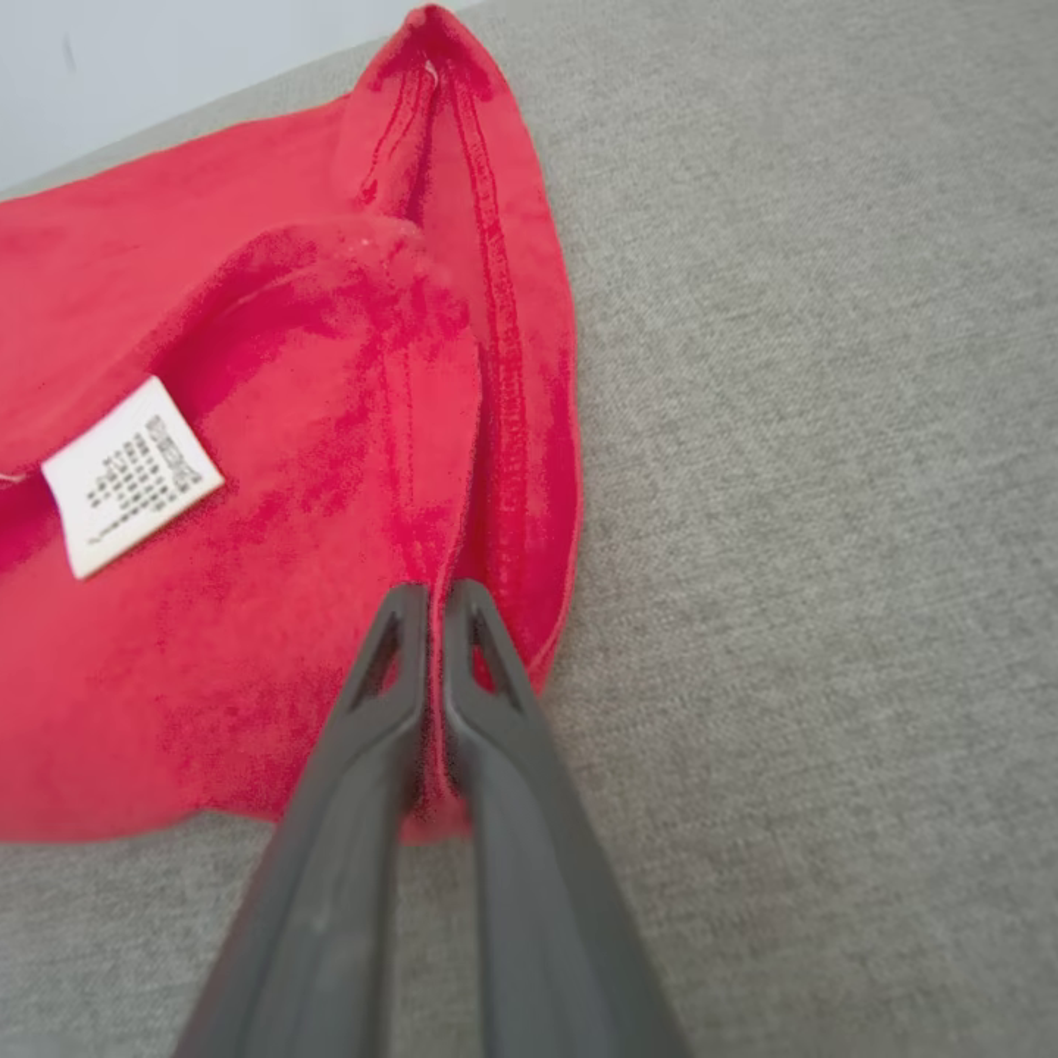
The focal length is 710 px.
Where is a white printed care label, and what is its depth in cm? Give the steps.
Position in the image: (130, 472)
Edge pixels: (62, 519), (189, 429)
Size in the image = √((189 - 62)² + (519 - 429)²) = 156 px
True size ≈ 3.2 cm
Distance from the camera = focal length · true size / size in the image = 710 · 3.2 / 156 = 14.6 cm
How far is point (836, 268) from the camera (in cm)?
13.8
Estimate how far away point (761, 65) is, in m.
0.18
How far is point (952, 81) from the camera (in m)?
0.16
